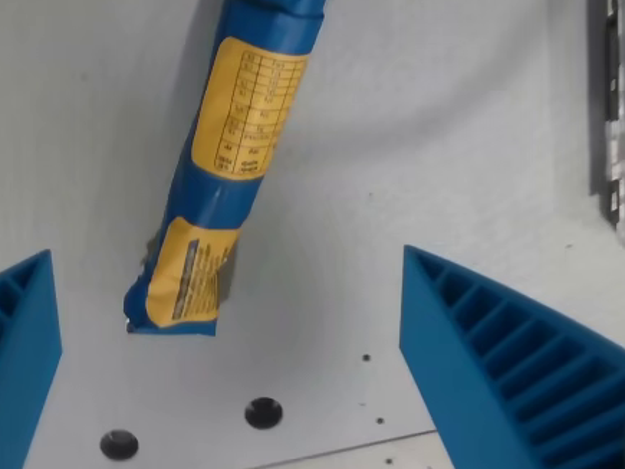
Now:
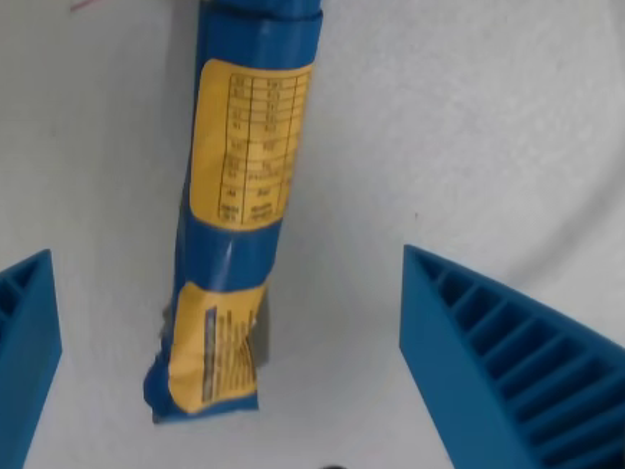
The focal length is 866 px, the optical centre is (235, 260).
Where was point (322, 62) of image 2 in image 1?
[315, 55]
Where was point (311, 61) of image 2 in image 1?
[309, 51]
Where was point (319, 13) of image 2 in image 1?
[321, 15]
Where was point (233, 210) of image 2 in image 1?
[227, 161]
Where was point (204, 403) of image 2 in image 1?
[173, 321]
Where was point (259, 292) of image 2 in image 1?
[234, 234]
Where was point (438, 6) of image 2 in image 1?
[414, 27]
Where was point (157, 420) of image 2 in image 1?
[131, 330]
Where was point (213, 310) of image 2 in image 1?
[196, 241]
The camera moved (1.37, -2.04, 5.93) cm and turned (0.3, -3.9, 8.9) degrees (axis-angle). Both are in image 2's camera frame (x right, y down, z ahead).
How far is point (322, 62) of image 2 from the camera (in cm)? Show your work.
Same point in image 1: (315, 55)
Lens distortion: small
With the camera's turn undone = (315, 55) rotated by (-0.3, 3.9, -8.9) degrees = (342, 44)
Parallax in x = 342 - 322 = 20 px
Pixels from centre = 342 - 235 = 107 px
Depth = (focal length * move right - pixels from centre * move ahead) / parallax = (866 * 1.37 - 107 * 5.93) / 20 = (1186.42 - 634.51) / 20 = 551.91 / 20 = 27.6 cm
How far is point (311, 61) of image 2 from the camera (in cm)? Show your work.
Same point in image 1: (309, 51)
Lens distortion: small
With the camera's turn undone = (309, 51) rotated by (-0.3, 3.9, -8.9) degrees = (335, 41)
Parallax in x = 335 - 311 = 24 px
Pixels from centre = 335 - 235 = 100 px
Depth = (focal length * move right - pixels from centre * move ahead) / parallax = (866 * 1.37 - 100 * 5.93) / 24 = (1186.42 - 593) / 24 = 593.42 / 24 = 24.7 cm
